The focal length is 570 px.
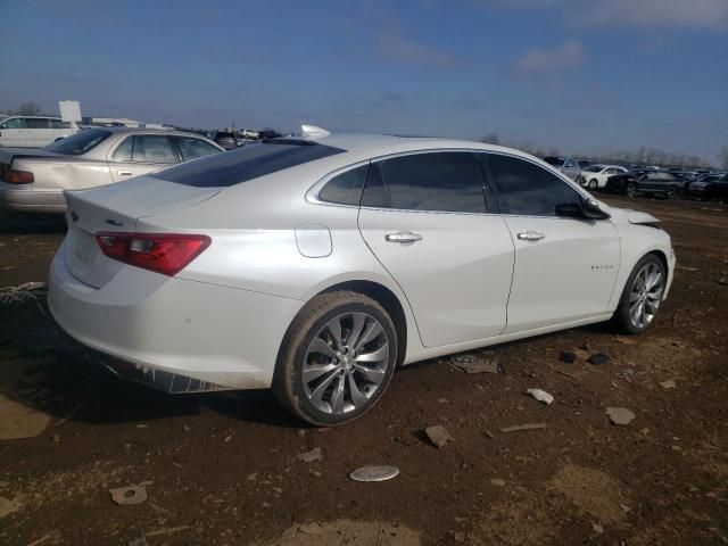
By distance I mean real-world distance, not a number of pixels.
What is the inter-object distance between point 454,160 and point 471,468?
6.20 ft

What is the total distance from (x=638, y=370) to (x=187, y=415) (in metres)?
3.23

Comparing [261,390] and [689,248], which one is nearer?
[261,390]

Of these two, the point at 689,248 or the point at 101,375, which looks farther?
the point at 689,248

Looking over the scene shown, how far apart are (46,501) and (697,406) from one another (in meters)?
3.72

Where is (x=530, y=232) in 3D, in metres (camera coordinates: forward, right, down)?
(3.80, 1.12, -0.27)

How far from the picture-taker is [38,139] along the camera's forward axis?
68.6 feet

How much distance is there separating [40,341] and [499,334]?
3221 millimetres

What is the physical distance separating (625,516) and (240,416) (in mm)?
1981

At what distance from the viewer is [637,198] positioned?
30703 millimetres

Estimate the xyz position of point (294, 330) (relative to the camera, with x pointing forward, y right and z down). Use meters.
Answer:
(2.84, -0.35, 0.29)

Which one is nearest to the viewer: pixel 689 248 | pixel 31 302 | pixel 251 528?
pixel 251 528

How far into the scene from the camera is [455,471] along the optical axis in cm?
278

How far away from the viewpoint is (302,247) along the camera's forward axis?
2818mm

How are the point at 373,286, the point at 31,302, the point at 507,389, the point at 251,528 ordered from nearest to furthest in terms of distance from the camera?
1. the point at 251,528
2. the point at 373,286
3. the point at 507,389
4. the point at 31,302

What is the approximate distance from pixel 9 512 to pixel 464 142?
126 inches

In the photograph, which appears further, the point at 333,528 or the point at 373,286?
the point at 373,286

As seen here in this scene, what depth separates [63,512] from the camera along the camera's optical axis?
2.32 m

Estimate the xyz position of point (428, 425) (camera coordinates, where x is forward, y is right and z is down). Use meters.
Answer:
(3.21, 0.36, 0.87)

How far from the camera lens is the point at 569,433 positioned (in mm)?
3219

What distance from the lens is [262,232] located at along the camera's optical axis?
274 cm

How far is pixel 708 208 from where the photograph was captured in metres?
24.8

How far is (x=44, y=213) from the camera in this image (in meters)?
7.40
